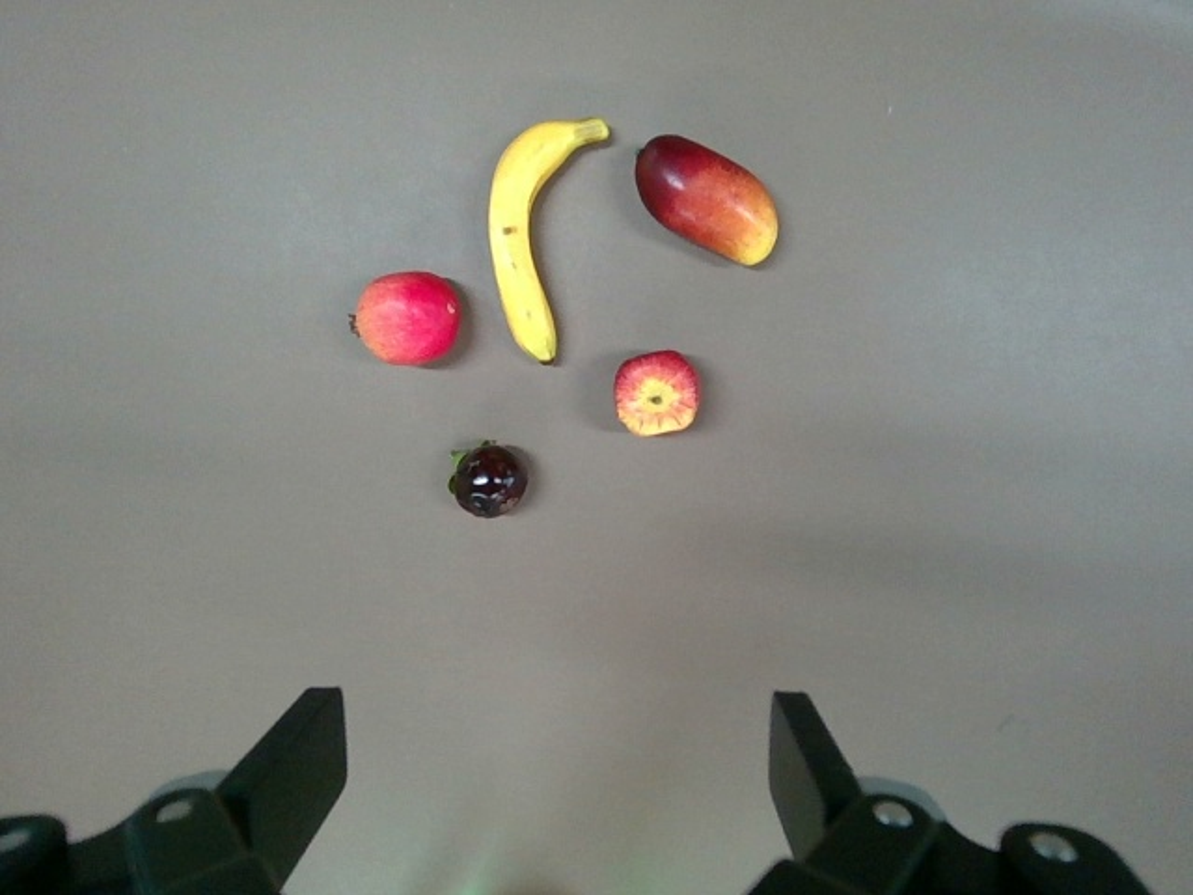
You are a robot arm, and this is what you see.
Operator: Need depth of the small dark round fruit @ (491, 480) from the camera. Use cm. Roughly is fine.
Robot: It's 58 cm away.
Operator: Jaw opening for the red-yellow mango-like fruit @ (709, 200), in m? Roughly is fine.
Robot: That'd be about 0.06 m.
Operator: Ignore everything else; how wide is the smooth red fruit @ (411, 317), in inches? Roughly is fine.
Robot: Around 3 in across.
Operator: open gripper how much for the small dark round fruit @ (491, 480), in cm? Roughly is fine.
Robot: I'd put it at 6 cm.
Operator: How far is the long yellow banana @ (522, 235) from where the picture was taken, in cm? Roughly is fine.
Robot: About 56 cm from the camera.
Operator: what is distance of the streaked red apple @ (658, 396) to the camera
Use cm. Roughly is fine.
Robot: Its depth is about 55 cm.
